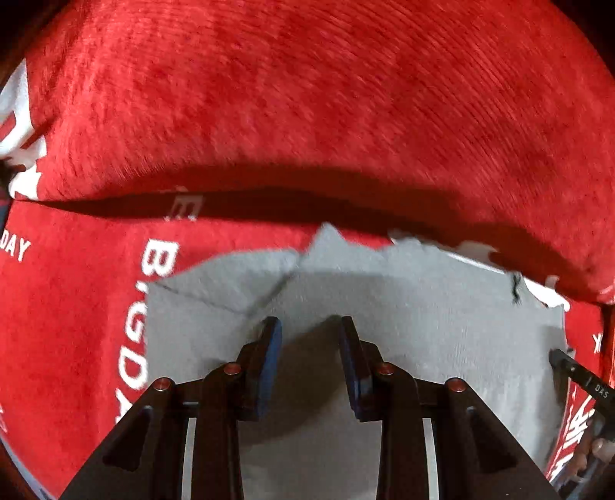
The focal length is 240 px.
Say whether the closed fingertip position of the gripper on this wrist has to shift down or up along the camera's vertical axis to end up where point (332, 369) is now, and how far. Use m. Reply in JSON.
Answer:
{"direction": "down", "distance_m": 0.026}

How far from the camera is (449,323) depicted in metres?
0.150

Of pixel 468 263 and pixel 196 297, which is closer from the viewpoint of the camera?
pixel 196 297

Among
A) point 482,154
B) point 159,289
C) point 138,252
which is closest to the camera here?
point 482,154

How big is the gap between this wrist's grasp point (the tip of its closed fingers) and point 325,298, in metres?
0.019

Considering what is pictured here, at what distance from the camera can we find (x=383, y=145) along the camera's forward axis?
77 millimetres

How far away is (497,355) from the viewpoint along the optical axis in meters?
0.146

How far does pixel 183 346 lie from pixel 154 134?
0.110 metres

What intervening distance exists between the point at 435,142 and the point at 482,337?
164 millimetres

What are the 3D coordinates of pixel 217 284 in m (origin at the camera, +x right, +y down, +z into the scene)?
(-0.054, 0.013, 0.134)

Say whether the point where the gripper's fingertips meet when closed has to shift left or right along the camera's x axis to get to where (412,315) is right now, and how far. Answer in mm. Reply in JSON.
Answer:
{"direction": "right", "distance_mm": 70}

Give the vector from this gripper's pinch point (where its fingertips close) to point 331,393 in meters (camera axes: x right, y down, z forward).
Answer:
(0.014, 0.041, -0.008)

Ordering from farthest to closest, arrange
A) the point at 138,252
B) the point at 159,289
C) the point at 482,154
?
the point at 138,252
the point at 159,289
the point at 482,154

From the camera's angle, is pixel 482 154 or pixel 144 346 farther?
pixel 144 346

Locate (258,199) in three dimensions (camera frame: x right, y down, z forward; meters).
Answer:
(-0.036, -0.046, 0.165)

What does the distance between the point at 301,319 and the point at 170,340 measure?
3.11 inches

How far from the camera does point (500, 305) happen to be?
16.5 cm

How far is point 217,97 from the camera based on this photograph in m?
0.063

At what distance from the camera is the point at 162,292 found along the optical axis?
0.125 metres

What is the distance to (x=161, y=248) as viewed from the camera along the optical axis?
151 mm

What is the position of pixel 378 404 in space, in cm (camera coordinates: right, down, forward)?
(2.4, 4.8, 6.9)

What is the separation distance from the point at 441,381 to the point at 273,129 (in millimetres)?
177

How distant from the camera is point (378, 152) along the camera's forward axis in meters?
0.081

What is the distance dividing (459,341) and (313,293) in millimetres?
119

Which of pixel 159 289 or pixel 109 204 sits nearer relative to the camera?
pixel 159 289

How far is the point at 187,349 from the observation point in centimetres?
11.5

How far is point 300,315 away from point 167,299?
3.20 inches
